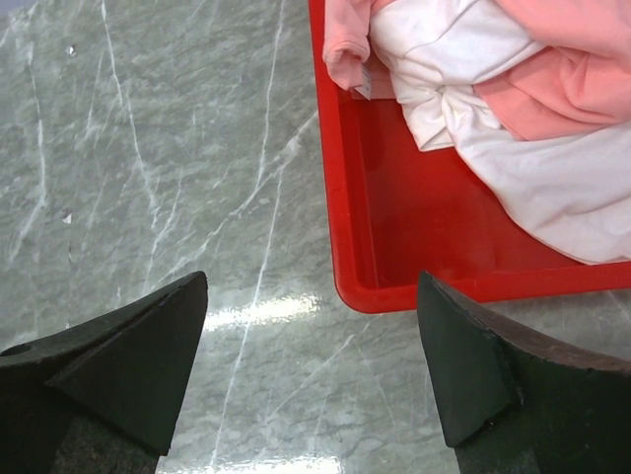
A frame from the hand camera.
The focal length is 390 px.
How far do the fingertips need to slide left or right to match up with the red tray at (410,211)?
Right: 2.8 in

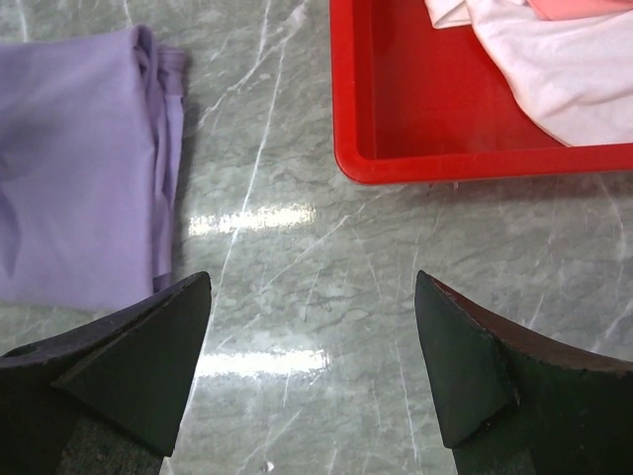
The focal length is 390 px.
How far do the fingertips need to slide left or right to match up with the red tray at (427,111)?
Right: 3.2 in

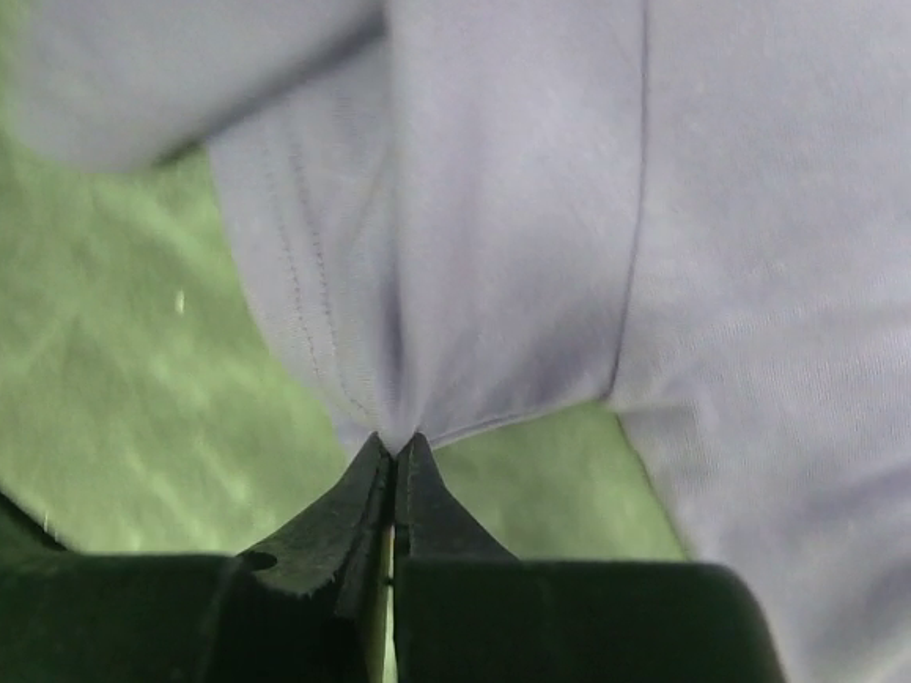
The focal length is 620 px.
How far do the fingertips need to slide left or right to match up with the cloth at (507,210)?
Right: 0.9 in

